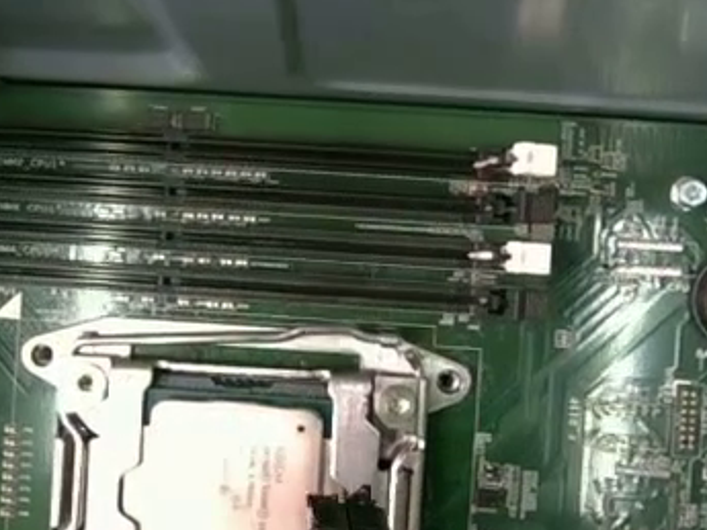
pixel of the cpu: 214,490
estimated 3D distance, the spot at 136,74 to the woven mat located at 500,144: not found
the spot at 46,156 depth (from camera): 18.4 cm
